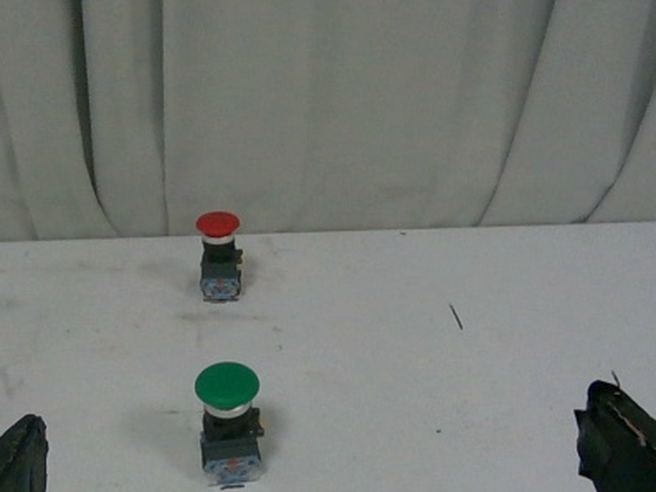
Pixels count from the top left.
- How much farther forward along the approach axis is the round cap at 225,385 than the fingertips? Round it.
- 23 cm
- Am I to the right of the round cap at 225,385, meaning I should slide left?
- yes
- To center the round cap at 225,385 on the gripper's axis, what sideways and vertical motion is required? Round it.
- left: 1 cm, down: 18 cm
